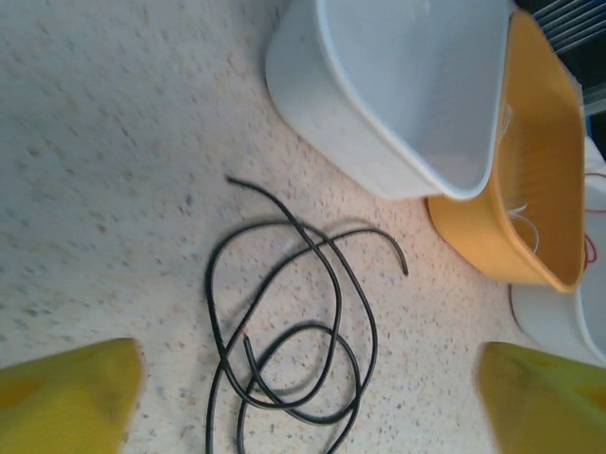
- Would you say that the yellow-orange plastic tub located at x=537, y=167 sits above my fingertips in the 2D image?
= yes
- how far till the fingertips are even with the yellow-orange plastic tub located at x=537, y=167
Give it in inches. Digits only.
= 12.8
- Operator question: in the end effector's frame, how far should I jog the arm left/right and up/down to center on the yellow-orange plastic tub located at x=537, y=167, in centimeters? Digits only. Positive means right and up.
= +25.0, -5.2
